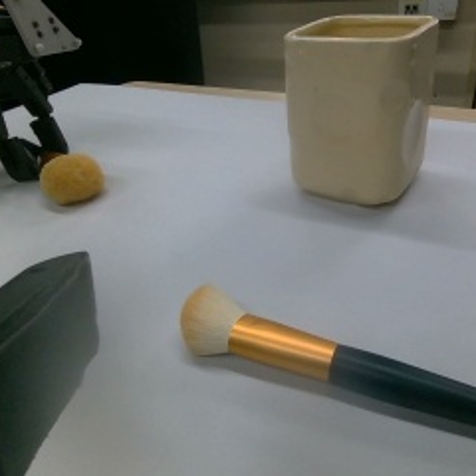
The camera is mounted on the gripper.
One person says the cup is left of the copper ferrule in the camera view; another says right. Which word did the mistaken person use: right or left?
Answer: Left.
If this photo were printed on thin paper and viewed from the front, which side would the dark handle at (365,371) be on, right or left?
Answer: Right.
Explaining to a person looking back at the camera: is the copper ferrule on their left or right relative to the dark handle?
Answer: Right.
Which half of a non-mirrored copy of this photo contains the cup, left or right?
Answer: Right.
